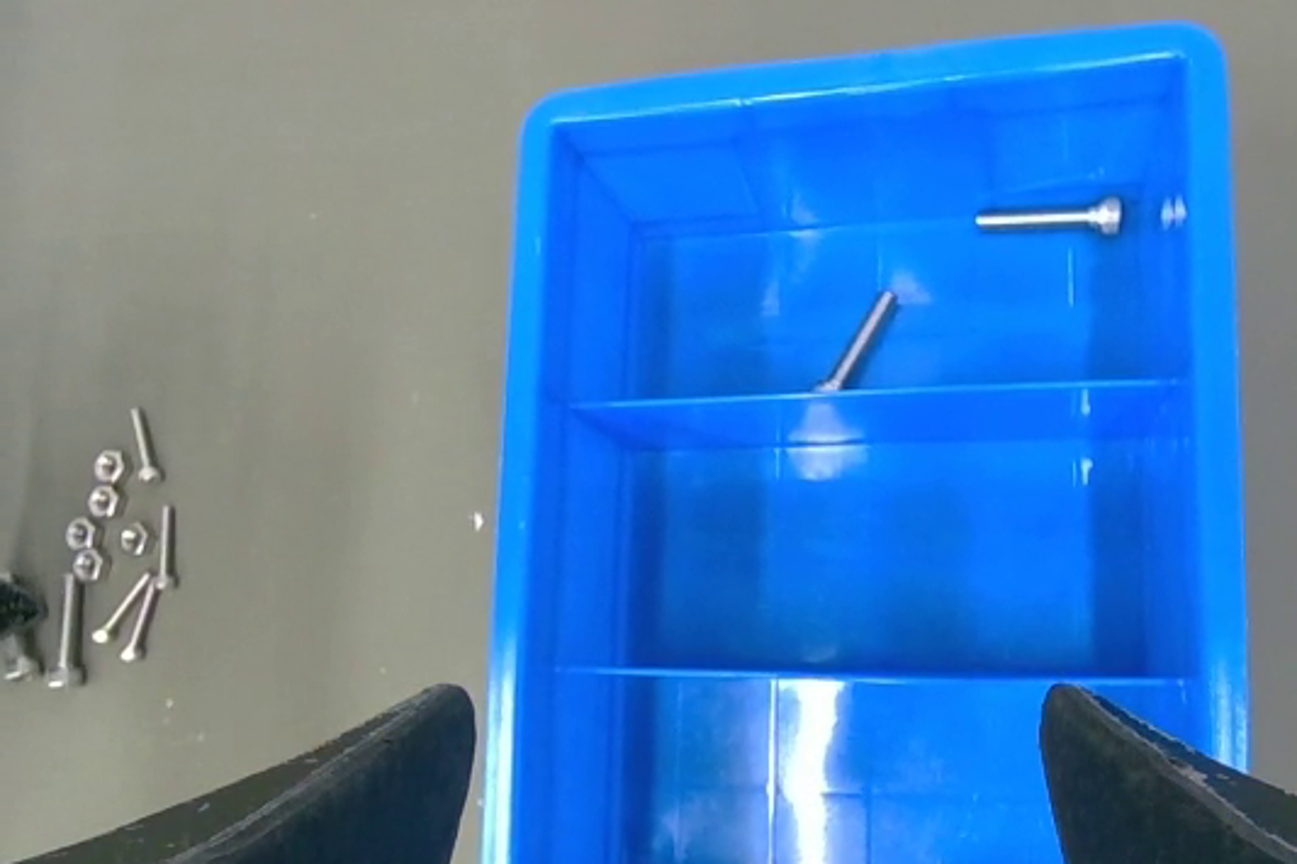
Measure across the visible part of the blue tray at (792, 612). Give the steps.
Real size ≈ 19.7 cm
Edge pixels: (497, 587), (1242, 587)
Size in the image = 1242 - 497 = 745 px
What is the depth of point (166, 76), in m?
0.425
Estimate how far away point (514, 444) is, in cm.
27.7
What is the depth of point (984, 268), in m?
0.334
